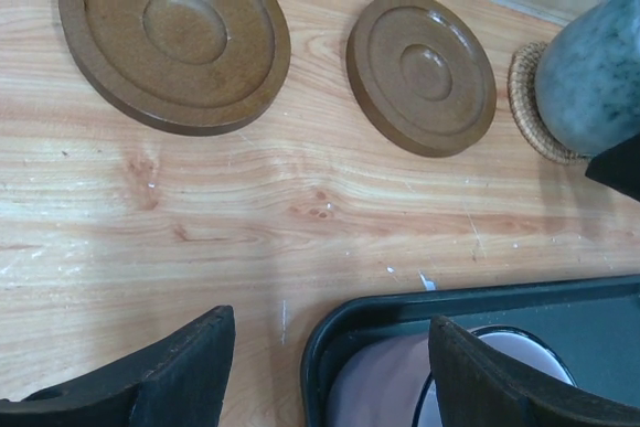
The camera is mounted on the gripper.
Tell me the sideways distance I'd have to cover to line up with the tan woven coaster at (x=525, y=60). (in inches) 5.6 to the right
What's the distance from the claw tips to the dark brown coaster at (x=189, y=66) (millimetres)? 152
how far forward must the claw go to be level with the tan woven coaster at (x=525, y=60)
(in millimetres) 250
